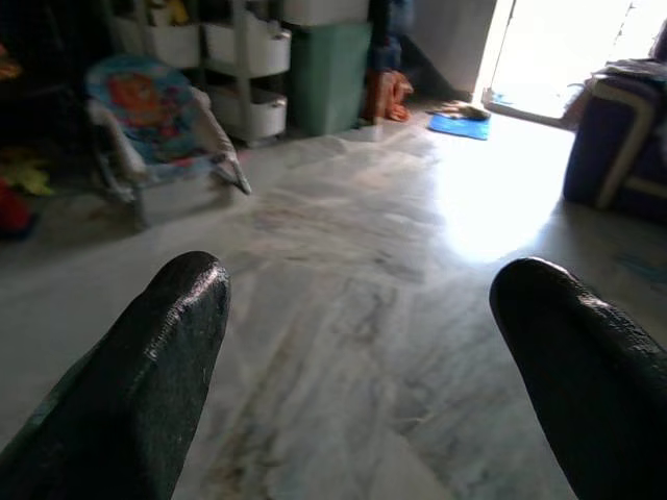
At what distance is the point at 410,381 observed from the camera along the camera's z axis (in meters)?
1.013

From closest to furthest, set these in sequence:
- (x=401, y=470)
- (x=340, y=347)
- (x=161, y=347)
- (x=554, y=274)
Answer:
(x=161, y=347), (x=554, y=274), (x=401, y=470), (x=340, y=347)

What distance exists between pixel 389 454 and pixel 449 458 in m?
0.123

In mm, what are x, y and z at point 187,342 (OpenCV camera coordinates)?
(-27, 16, 76)

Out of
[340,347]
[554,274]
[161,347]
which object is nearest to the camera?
[161,347]

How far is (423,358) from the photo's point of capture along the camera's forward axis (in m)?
1.073

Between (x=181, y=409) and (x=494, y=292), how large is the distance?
0.247ft

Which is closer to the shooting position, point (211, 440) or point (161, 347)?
point (161, 347)

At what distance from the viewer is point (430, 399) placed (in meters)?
0.976

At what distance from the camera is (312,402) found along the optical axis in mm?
956

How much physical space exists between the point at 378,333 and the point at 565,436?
42.28 inches

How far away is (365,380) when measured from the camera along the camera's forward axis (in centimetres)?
100.9

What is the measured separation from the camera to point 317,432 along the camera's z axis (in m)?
0.902

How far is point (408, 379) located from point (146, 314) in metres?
1.014

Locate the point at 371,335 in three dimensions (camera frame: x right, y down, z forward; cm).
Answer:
(9.2, 22.4, 112.6)

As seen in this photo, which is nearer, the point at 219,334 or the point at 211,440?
the point at 219,334

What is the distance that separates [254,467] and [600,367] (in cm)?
90.2

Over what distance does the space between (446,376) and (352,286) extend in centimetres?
38.4

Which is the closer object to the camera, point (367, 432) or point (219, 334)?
point (219, 334)

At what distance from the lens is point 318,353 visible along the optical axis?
3.499ft

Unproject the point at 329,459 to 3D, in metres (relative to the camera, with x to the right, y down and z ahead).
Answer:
(-0.013, 0.421, 0.861)

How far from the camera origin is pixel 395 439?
899mm

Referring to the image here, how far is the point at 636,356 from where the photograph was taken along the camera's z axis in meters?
0.064
